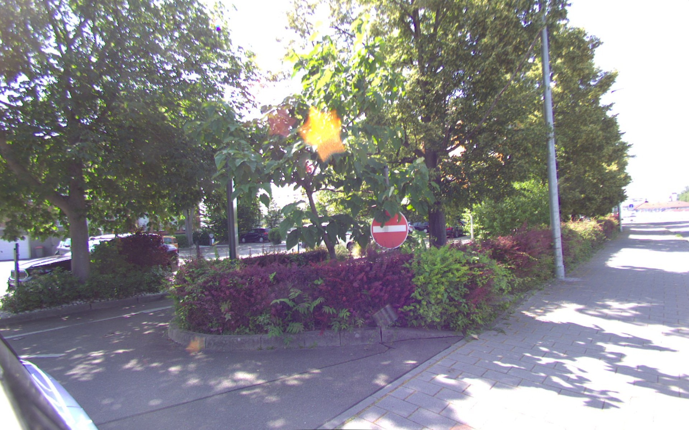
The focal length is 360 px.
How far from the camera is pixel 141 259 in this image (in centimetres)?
1066

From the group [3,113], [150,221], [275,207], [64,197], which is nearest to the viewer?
[3,113]

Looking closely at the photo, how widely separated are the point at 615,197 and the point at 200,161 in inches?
1070

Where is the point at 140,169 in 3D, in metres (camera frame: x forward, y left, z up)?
(9.31, 5.16, 1.11)

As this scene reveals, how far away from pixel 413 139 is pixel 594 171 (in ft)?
45.1

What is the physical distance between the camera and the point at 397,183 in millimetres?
5831

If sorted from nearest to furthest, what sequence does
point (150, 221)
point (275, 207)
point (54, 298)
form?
point (54, 298) → point (150, 221) → point (275, 207)

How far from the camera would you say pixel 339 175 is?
549cm

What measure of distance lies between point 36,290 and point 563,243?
12033 millimetres

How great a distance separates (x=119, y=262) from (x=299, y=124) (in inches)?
313

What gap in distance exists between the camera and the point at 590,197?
1628 cm

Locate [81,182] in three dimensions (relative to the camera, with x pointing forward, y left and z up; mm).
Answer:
(9294, 6679, 776)

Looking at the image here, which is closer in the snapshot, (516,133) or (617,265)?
(516,133)

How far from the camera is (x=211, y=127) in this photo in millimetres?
6303

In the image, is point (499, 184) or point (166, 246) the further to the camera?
point (166, 246)

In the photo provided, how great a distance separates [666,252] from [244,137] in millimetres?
12714

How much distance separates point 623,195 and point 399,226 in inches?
1023

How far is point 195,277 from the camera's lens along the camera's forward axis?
586 inches

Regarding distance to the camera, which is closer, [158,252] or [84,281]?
[84,281]

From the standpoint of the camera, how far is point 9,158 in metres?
8.31

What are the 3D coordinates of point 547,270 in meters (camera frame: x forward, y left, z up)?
(6.63, -3.87, -1.01)

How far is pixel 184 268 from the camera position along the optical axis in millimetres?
18991

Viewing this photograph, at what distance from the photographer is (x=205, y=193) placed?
355 inches
